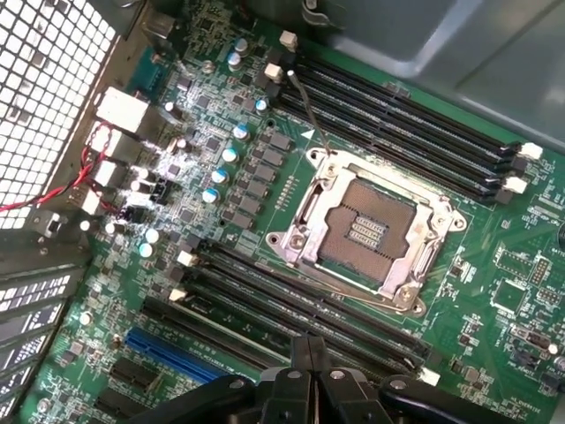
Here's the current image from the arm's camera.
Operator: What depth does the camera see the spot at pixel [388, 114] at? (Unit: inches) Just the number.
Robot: 8
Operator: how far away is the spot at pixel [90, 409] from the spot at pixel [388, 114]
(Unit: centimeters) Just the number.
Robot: 25
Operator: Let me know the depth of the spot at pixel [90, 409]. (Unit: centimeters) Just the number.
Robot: 21
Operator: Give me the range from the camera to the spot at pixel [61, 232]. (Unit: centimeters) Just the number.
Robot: 20
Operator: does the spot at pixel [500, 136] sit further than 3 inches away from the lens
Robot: Yes.
